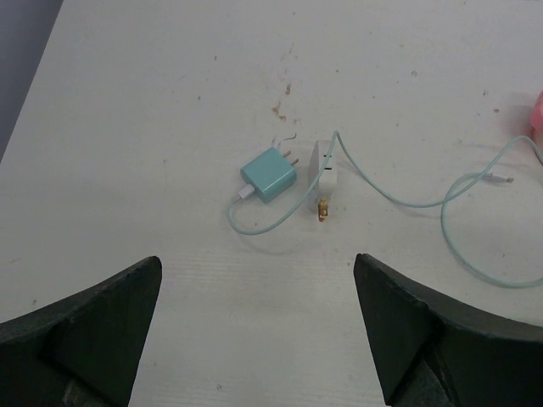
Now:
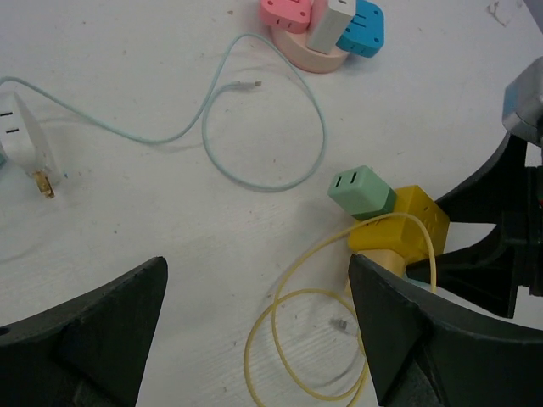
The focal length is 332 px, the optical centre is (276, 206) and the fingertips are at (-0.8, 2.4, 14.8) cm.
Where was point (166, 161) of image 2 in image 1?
[405, 222]
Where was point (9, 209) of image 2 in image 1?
[285, 218]
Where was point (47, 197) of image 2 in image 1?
[319, 220]
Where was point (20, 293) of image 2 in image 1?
[271, 281]
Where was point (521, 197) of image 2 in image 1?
out of view
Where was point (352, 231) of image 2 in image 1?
out of view
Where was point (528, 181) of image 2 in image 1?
out of view
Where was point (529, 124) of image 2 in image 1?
out of view
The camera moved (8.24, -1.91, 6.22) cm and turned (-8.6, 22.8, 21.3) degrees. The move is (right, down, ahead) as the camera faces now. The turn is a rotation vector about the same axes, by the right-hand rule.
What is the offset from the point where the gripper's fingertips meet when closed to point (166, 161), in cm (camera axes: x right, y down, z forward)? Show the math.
In image 1: (405, 222)
Lens distortion: small
Without the rotation = (405, 222) rotated by (8.6, -22.8, -21.3) degrees = (258, 151)
Disparity in x = 258 − 166 = 92 px
Pixels from centre = 258 − 276 = -18 px
Depth = (focal length × move right − pixels from centre × move ahead) ÷ disparity = (332 × 8.24 − (-18) × 6.22) ÷ 92 = (2735.68 − (-111.96)) ÷ 92 = 2847.64 ÷ 92 = 31.0 cm
Right of the camera = (x − centre x) × depth ÷ focal length = (166 − 276) × 31.0 ÷ 332 = -10.3 cm
Down from the camera = (y − centre y) × depth ÷ focal length = (161 − 206) × 31.0 ÷ 332 = -4.2 cm
Offset = (right, down, depth) − fingertips = (-10.3, -4.2, 31.0) − (-0.8, 2.4, 14.8) = (-9.5, -6.6, 16.2) cm
Between the fingers? no
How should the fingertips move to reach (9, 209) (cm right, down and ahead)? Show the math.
In image 1: (285, 218)
Lens distortion: small
Without the rotation = (285, 218) rotated by (8.6, -22.8, -21.3) degrees = (144, 189)
Disparity in x = 144 − 9 = 135 px
Pixels from centre = 144 − 276 = -132 px
Depth = (focal length × move right − pixels from centre × move ahead) ÷ disparity = (332 × 8.24 − (-132) × 6.22) ÷ 135 = (2735.68 − (-821.04)) ÷ 135 = 3556.72 ÷ 135 = 26.3 cm
Right of the camera ≈ -21.5 cm
Down from the camera ≈ 0.3 cm
Offset = (right, down, depth) − fingertips = (-21.5, 0.3, 26.3) − (-0.8, 2.4, 14.8) = (-20.7, -2.1, 11.5) cm
Between the fingers? no
